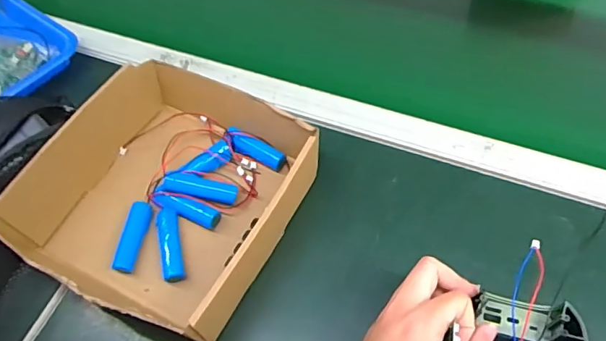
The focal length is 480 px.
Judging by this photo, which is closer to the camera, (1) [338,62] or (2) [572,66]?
(2) [572,66]

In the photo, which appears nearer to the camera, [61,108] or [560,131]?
[61,108]

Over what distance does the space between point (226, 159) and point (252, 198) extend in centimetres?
4.9

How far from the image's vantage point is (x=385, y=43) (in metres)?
1.09

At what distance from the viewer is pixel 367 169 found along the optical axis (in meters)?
0.47

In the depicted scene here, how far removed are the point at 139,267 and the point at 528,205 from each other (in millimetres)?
364

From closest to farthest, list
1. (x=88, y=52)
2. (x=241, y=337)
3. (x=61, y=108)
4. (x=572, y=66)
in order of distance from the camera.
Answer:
1. (x=241, y=337)
2. (x=61, y=108)
3. (x=88, y=52)
4. (x=572, y=66)

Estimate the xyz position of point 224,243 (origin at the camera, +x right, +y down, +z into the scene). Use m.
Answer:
(-0.073, 0.069, 0.452)

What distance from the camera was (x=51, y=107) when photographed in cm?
50.6

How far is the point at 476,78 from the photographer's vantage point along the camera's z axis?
1053mm

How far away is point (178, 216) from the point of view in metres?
0.45

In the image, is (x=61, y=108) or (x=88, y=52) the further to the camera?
(x=88, y=52)

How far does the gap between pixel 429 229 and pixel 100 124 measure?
332mm

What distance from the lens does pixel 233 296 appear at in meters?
0.39

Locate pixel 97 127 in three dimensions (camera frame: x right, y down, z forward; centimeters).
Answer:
(-19.8, -4.1, 47.9)

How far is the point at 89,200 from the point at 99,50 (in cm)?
21.0

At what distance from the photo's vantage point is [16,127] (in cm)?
47.3

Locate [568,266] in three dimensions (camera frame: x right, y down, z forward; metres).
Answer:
(0.235, 0.085, 0.410)

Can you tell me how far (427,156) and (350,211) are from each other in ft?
0.32

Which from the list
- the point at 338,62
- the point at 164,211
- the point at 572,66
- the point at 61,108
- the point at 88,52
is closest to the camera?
the point at 164,211

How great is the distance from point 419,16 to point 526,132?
35.6cm

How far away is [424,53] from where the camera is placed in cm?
107.6

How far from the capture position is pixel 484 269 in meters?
0.42
